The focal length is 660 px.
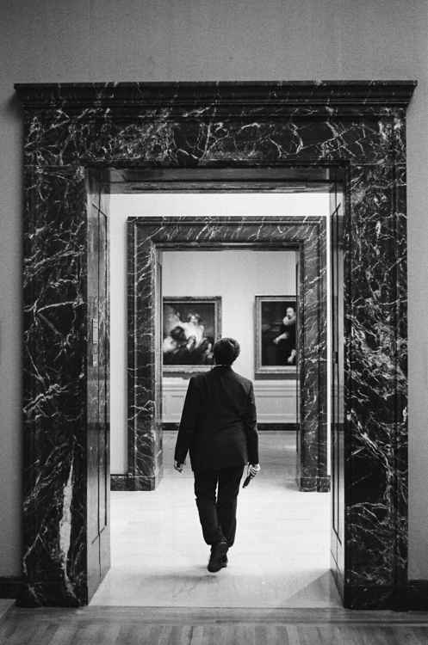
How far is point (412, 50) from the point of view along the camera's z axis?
4262 millimetres

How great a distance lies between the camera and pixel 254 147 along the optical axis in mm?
4254

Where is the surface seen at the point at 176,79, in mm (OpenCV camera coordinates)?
(-239, -1572, 4270)

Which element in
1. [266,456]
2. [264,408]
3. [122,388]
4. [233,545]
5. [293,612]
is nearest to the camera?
[293,612]

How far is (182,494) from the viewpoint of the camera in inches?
305

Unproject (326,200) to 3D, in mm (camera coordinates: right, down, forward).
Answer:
(1329, -1435, 7781)

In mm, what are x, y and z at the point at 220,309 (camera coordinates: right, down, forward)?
(132, -257, 12695)

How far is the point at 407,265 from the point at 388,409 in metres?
0.93

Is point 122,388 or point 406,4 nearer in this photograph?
point 406,4

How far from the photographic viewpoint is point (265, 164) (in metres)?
4.27

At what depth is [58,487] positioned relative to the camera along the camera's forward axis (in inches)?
167

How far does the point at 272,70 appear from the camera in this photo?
4.25m

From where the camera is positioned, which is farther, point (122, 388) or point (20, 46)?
point (122, 388)

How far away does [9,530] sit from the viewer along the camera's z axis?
428 cm

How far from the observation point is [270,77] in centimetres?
425

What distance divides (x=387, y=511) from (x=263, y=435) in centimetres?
821

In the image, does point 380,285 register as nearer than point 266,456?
Yes

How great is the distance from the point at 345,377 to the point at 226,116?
6.06 feet

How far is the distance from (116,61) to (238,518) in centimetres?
445

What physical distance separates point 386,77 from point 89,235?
217 centimetres

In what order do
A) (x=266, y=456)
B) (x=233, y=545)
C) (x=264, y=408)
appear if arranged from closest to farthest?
1. (x=233, y=545)
2. (x=266, y=456)
3. (x=264, y=408)

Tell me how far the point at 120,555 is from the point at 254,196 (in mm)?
4435

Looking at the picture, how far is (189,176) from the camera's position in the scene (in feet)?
14.8
